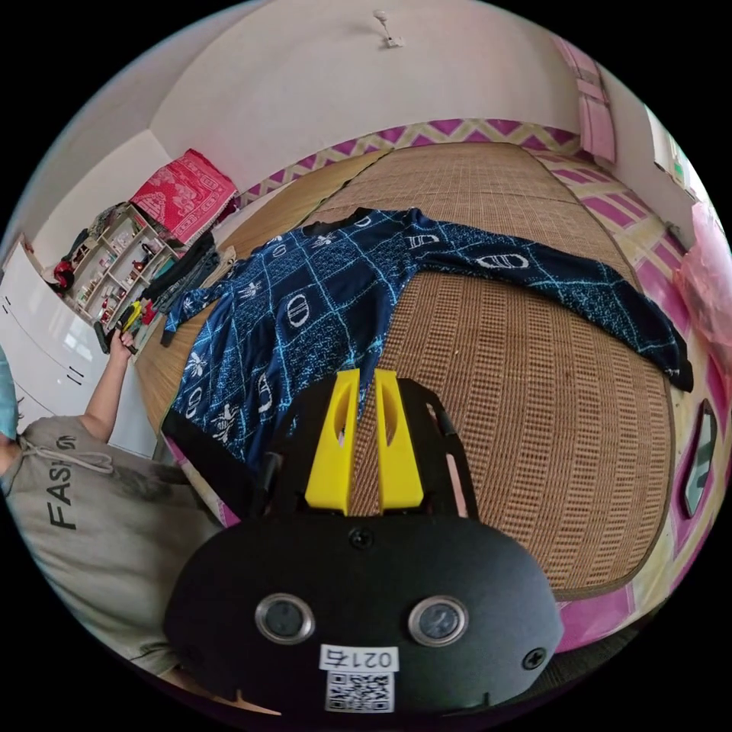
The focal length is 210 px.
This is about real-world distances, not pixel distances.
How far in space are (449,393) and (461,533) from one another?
0.701 feet

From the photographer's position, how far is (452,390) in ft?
0.80

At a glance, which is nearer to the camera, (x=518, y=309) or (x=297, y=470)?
(x=297, y=470)

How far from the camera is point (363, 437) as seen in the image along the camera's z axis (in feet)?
0.83

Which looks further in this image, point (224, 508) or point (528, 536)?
point (224, 508)

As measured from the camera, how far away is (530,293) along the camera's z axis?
10.15 inches

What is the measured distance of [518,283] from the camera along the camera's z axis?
0.26 metres

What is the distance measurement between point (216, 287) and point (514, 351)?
3.011 feet

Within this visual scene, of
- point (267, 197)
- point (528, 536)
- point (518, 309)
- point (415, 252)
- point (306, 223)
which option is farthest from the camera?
point (267, 197)

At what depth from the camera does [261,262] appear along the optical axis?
58.8 cm

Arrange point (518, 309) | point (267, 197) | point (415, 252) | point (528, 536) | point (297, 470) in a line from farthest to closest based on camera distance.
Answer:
point (267, 197) → point (415, 252) → point (518, 309) → point (528, 536) → point (297, 470)

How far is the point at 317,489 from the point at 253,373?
36.4 cm

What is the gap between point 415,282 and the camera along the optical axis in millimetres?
340

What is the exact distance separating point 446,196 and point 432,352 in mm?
545

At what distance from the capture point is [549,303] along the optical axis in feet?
0.79

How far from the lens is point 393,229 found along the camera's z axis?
1.409ft

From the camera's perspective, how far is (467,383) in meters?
0.24

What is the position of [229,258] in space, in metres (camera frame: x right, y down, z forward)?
(-0.599, -0.487, 0.742)

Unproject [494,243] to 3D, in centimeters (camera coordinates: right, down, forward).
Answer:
(22.8, -23.0, 31.1)

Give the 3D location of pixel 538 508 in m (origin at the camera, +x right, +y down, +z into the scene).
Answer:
(0.176, 0.142, 0.152)

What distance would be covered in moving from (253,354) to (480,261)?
44.3 centimetres

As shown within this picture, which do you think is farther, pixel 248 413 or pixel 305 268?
pixel 305 268

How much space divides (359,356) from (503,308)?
8.66 inches
